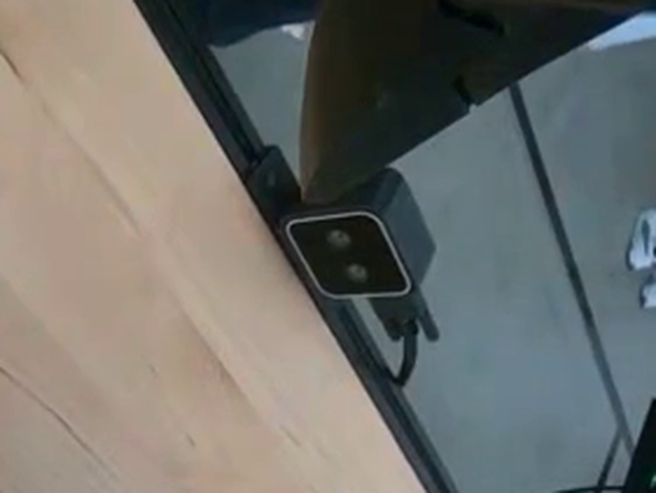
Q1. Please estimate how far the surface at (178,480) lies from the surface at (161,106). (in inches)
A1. 5.5

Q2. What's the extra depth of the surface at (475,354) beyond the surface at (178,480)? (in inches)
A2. 73.9

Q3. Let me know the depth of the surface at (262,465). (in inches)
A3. 12.3

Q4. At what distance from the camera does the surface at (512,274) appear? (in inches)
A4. 92.0

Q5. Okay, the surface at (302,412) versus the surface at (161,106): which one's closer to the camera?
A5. surface at (161,106)

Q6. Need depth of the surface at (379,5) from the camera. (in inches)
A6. 3.0

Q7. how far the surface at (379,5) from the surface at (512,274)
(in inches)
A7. 91.4

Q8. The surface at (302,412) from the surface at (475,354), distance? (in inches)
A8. 73.9

